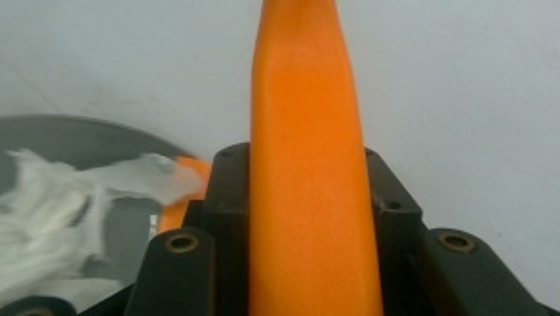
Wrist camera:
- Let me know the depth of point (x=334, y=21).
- 3.8 in
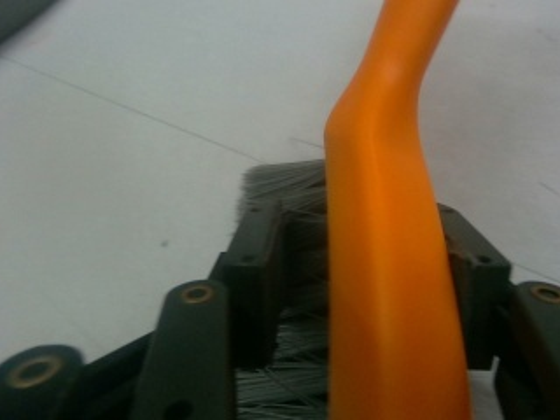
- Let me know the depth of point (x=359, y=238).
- 3.0 in
